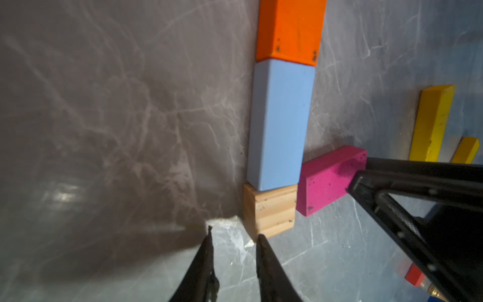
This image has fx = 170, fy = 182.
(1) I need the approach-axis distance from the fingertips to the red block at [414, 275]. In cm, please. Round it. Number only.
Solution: 11
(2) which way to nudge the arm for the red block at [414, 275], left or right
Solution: right
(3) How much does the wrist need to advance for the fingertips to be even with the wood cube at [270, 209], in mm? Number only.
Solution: 9
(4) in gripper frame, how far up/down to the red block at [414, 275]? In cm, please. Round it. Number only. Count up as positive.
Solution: -24
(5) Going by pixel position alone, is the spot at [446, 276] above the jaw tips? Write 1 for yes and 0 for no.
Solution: 0
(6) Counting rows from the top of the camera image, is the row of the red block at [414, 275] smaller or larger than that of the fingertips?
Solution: larger
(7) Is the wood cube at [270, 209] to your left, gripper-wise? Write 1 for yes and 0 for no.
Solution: 0
